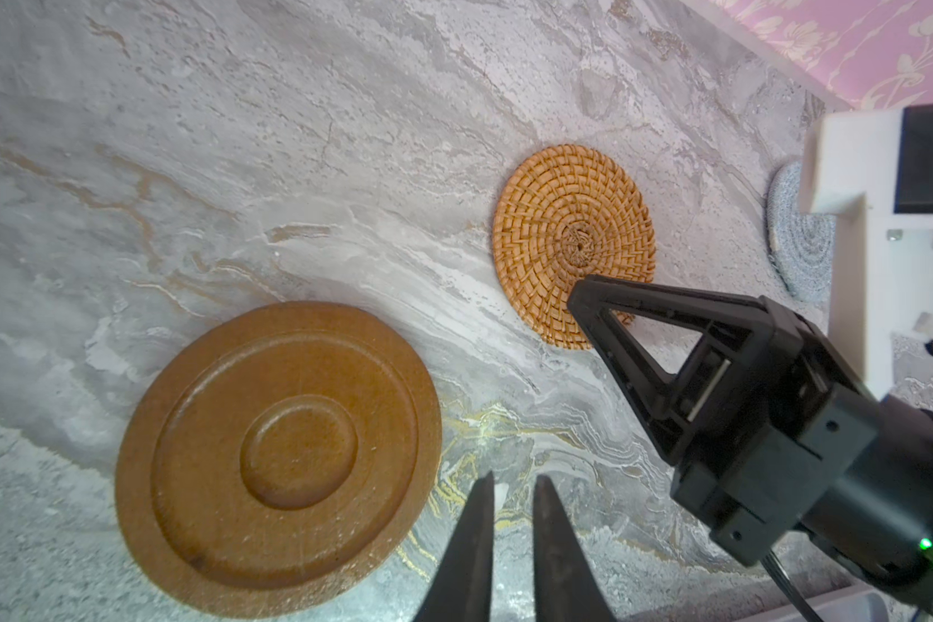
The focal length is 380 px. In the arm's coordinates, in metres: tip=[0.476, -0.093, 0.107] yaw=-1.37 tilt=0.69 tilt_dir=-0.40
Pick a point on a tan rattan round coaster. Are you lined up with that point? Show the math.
Tan rattan round coaster: pixel (572, 225)
Spot straight below the gripper: (432, 417)
Offset right in the image ≈ 0.078 m
Offset up in the image ≈ 0.089 m
Image right, in the arm's axes = (cos(yaw), sin(yaw)) = (cos(-1.37), sin(-1.37)) = (0.199, -0.980)
Image up, in the arm's axes = (-sin(yaw), cos(yaw)) = (0.980, 0.199)
Move = offset right × image right + offset up × image up = 0.078 × (0.199, -0.980) + 0.089 × (0.980, 0.199) = (0.103, -0.059) m
Target = tip + move = (0.476, -0.093) + (0.103, -0.059) = (0.579, -0.152) m
Length of the move = √(0.103² + (-0.059)²) = 0.119 m
Lined up (within 0.02 m)? 0.119 ≥ 0.02, so no
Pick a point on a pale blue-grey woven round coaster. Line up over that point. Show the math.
Pale blue-grey woven round coaster: pixel (799, 235)
Spot straight below the gripper: (432, 417)
Offset right in the image ≈ 0.291 m
Offset up in the image ≈ 0.100 m
Image right, in the arm's axes = (cos(yaw), sin(yaw)) = (cos(-1.37), sin(-1.37)) = (0.199, -0.980)
Image up, in the arm's axes = (-sin(yaw), cos(yaw)) = (0.980, 0.199)
Move = offset right × image right + offset up × image up = 0.291 × (0.199, -0.980) + 0.100 × (0.980, 0.199) = (0.156, -0.265) m
Target = tip + move = (0.476, -0.093) + (0.156, -0.265) = (0.632, -0.358) m
Length of the move = √(0.156² + (-0.265)²) = 0.308 m
Lined up before moving (within 0.02 m)? 0.308 ≥ 0.02, so no
